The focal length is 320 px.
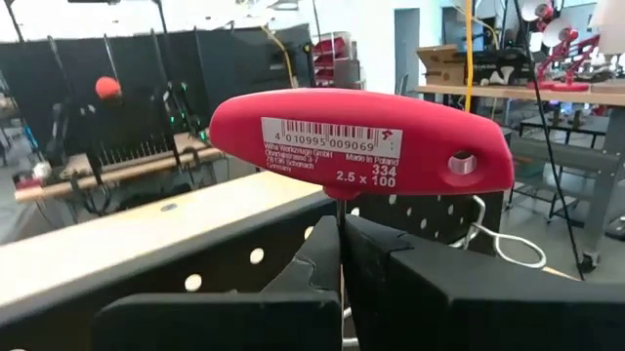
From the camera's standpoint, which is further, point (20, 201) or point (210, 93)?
point (210, 93)

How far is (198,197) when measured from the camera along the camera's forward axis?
1343 mm

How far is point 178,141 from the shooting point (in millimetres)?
2260

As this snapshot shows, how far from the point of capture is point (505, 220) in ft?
7.94

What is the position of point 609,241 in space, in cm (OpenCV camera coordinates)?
(188.8, 40.3, 200.4)

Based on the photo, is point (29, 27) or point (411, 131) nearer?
point (411, 131)

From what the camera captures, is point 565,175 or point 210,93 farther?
point 210,93

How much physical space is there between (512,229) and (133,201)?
2.66m

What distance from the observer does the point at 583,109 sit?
219.9 cm

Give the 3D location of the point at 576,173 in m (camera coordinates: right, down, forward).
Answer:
(1.708, -0.036, 2.041)

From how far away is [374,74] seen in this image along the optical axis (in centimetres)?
449.9

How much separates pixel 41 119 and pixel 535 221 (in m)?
3.92

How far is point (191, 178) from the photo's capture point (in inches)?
86.19

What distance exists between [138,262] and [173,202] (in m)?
1.32

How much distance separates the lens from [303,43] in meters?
2.51

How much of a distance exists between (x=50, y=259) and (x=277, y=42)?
6.657 ft

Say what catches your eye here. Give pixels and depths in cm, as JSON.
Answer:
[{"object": "red T-handled key", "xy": [361, 141], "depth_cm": 8.7}]

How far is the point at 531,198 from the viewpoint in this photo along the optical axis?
2.65 m
